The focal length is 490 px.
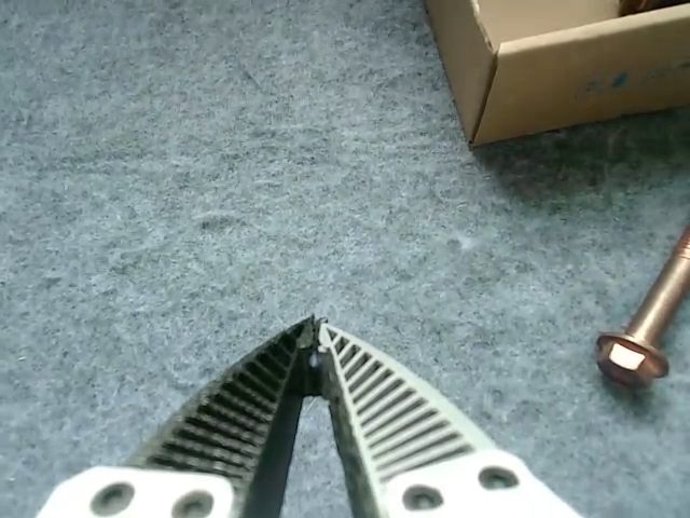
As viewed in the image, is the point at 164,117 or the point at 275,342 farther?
the point at 164,117

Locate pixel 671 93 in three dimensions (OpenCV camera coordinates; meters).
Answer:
(0.115, -0.059, 0.172)

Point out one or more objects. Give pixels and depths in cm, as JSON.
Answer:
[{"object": "copper-coloured flanged metal bolt", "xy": [648, 323], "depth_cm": 15.0}, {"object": "open brown cardboard box", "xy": [540, 75], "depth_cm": 15.0}]

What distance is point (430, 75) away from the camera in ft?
0.655

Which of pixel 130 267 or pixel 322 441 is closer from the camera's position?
pixel 322 441

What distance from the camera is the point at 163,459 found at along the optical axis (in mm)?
83

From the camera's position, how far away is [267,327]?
17.3cm

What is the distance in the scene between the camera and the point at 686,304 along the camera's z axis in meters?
0.160

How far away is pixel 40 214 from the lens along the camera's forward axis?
0.200 metres

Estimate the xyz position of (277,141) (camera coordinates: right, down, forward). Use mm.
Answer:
(-27, -48, 198)

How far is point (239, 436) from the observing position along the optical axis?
0.089 m

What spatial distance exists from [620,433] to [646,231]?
0.069 m

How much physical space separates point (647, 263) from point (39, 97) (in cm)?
25.7

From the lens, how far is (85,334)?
0.593ft

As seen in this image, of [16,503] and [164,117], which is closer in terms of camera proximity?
[16,503]

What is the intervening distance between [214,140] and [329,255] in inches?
2.81

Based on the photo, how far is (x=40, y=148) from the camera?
21.0 cm

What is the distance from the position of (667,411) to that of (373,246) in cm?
10.7
